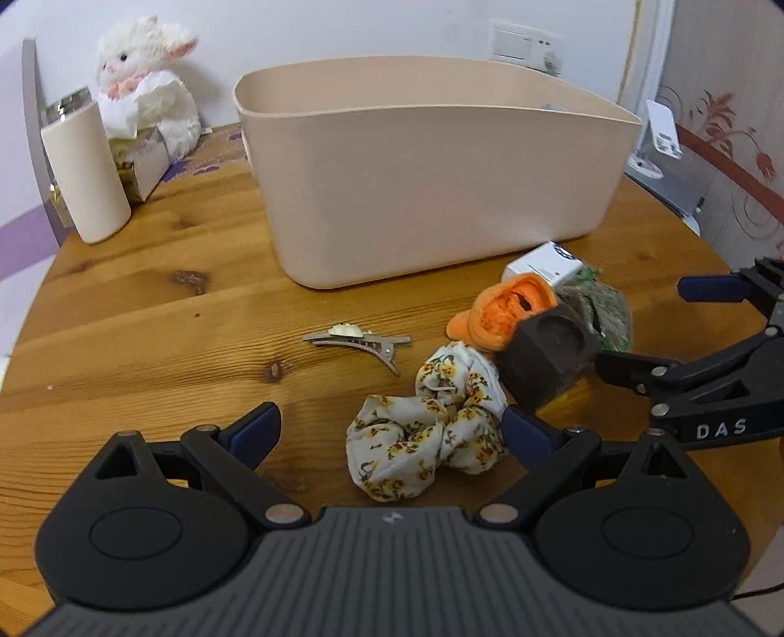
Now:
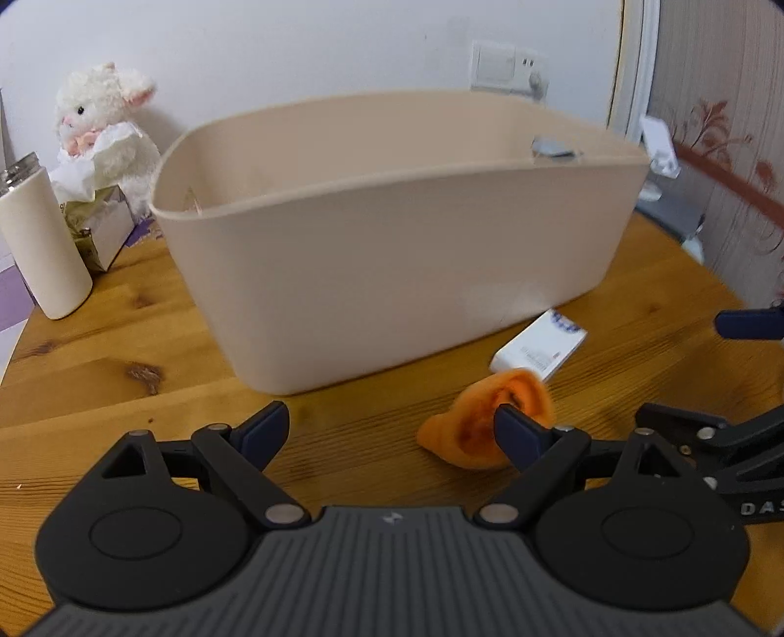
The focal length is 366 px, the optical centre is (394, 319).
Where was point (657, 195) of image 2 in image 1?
[659, 174]
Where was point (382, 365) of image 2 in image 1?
[412, 268]
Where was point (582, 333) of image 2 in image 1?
[578, 262]
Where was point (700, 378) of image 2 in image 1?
[684, 316]
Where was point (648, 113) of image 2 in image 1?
[656, 99]
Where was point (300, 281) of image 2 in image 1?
[363, 176]
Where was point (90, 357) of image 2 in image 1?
[132, 270]
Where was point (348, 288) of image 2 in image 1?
[397, 188]
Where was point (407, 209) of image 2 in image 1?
[449, 131]
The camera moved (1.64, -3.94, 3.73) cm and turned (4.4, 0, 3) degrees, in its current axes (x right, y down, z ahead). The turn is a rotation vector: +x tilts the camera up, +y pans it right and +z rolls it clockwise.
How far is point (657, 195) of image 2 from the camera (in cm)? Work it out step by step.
Match in image 1: (659, 174)
Lens distortion: too large to triangulate
Estimated depth ≈ 52.8 cm
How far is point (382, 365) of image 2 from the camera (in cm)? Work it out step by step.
Match in image 1: (412, 268)
Lens distortion: small
Corrected for the turn = (412, 268) rotated by (-4.4, 0, -3) degrees = (410, 296)
Shift in y = 296 − 365 = -69 px
Pixels from centre = 296 − 319 = -23 px
Depth = (focal length × move down − pixels from centre × move ahead) ÷ shift = (366 × (-3.94) − (-23) × 3.73) ÷ (-69) = (-1442.04 − (-85.79)) ÷ (-69) = -1356.25 ÷ (-69) = 19.7 cm
